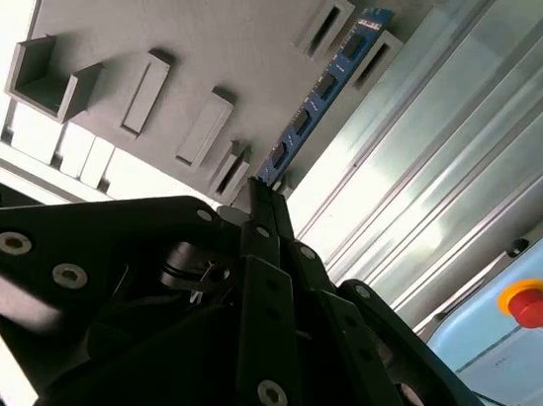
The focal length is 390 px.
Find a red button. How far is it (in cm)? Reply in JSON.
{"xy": [529, 306], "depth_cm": 27.8}
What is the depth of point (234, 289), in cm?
9.4
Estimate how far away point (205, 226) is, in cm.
10.7
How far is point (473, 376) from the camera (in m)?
0.352
